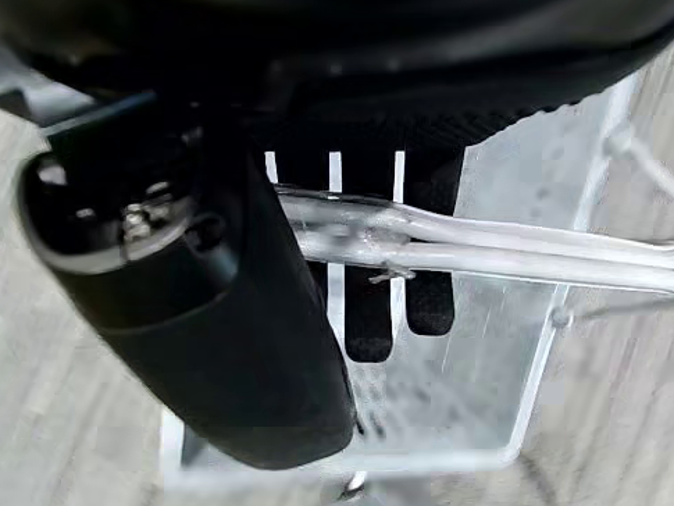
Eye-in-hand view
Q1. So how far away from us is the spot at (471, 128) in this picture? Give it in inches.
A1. 3.1 inches

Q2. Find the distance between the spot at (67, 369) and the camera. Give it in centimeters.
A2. 62.1 centimeters

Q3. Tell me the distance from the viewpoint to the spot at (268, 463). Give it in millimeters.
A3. 85 millimeters

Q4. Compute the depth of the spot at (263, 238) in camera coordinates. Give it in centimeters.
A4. 5.9 centimeters

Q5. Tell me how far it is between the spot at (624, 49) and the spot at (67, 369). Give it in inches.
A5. 29.3 inches

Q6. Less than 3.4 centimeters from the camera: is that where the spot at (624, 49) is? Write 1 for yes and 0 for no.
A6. 0

